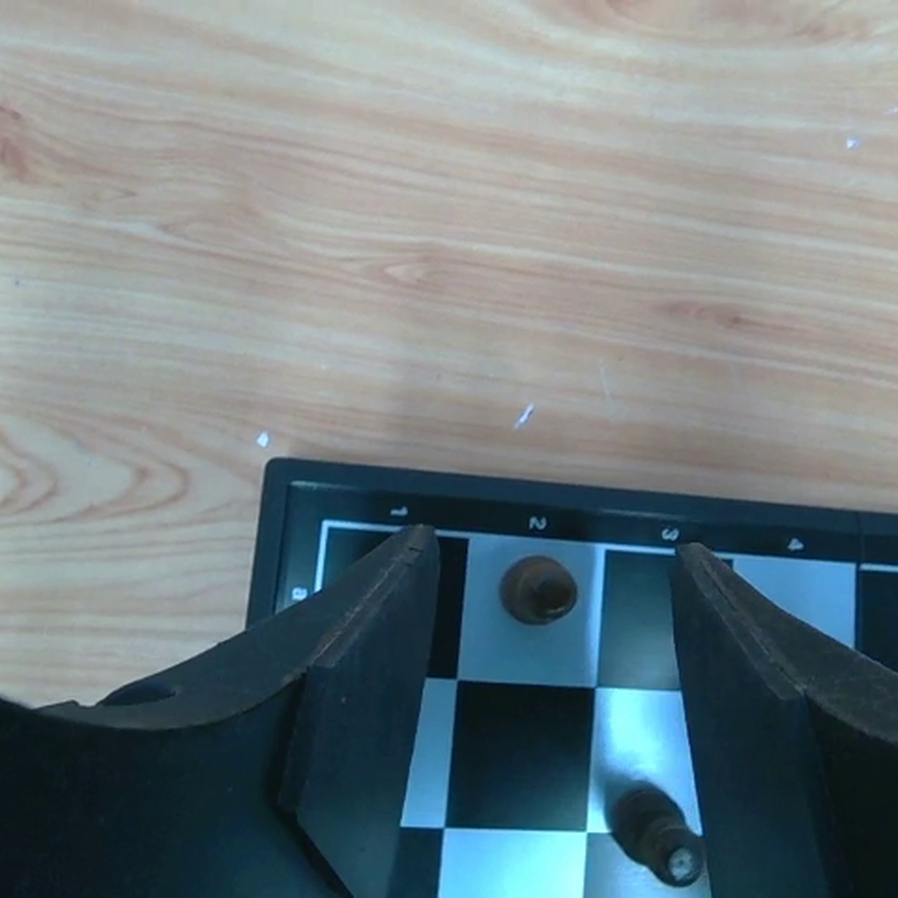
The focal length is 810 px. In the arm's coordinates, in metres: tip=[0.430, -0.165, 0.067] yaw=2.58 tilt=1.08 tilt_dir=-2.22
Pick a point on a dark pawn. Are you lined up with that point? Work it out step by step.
Dark pawn: pixel (539, 584)
Spot straight below the gripper: (532, 567)
Error right in the image ~ 0.002 m
Error up in the image ~ -0.003 m
Image right, in the arm's axes = (cos(yaw), sin(yaw)) = (cos(2.58), sin(2.58)) = (-0.846, 0.533)
Image up, in the arm's axes = (-sin(yaw), cos(yaw)) = (-0.533, -0.846)
Move = error right * image right + error up * image up = 0.002 * (-0.846, 0.533) + (-0.003) * (-0.533, -0.846) = (0.000, 0.004) m
New position = tip + move = (0.430, -0.165) + (0.000, 0.004) = (0.430, -0.161) m
Distance to move = sqrt(0.000**2 + 0.004**2) = 0.004 m
Lined up (within 0.02 m)? 0.004 < 0.02, so yes
